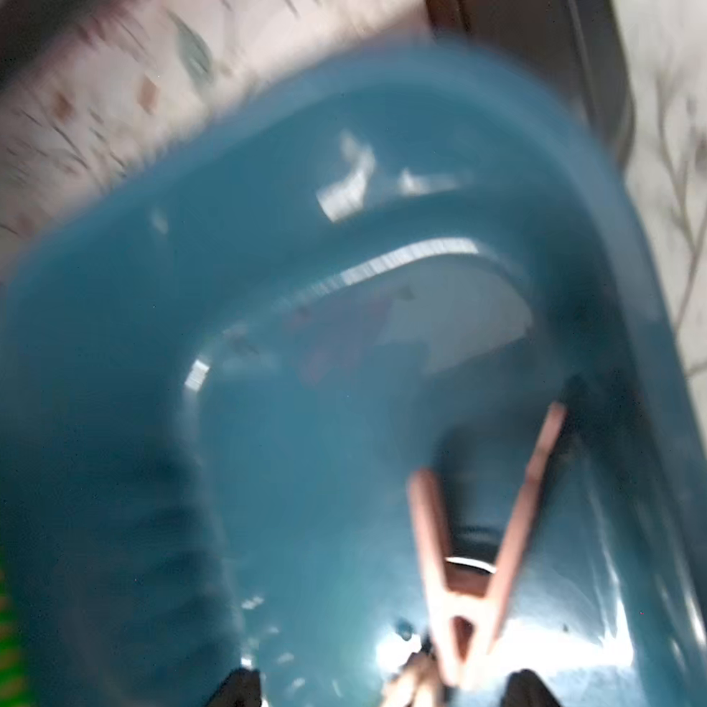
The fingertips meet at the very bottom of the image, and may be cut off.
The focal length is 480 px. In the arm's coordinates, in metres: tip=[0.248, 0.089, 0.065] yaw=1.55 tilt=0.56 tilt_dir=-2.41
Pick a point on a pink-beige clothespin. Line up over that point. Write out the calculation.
Pink-beige clothespin: at (464, 590)
Where the gripper would land: (444, 617)
Error right in the image ≈ 0.005 m
Error up in the image ≈ 0.007 m
Image right, in the arm's axes = (cos(yaw), sin(yaw)) = (cos(1.55), sin(1.55)) = (0.021, 1.000)
Image up, in the arm's axes = (-sin(yaw), cos(yaw)) = (-1.000, 0.021)
Move = error right × image right + error up × image up = 0.005 × (0.021, 1.000) + 0.007 × (-1.000, 0.021) = (-0.007, 0.005) m
Target = tip + move = (0.248, 0.089) + (-0.007, 0.005) = (0.241, 0.094) m
Distance to move = √((-0.007)² + 0.005²) = 0.009 m
Lined up already (within 0.02 m)? 0.009 < 0.02, so yes
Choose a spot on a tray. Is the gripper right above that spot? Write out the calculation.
Tray: at (108, 357)
Where the gripper would land: (444, 617)
Error right in the image ≈ -0.102 m
Error up in the image ≈ 0.066 m
Image right, in the arm's axes = (cos(yaw), sin(yaw)) = (cos(1.55), sin(1.55)) = (0.021, 1.000)
Image up, in the arm's axes = (-sin(yaw), cos(yaw)) = (-1.000, 0.021)
Move = error right × image right + error up × image up = -0.102 × (0.021, 1.000) + 0.066 × (-1.000, 0.021) = (-0.068, -0.101) m
Target = tip + move = (0.248, 0.089) + (-0.068, -0.101) = (0.180, -0.012) m
Distance to move = √((-0.068)² + (-0.101)²) = 0.122 m
Lined up (within 0.02 m)? 0.122 ≥ 0.02, so no
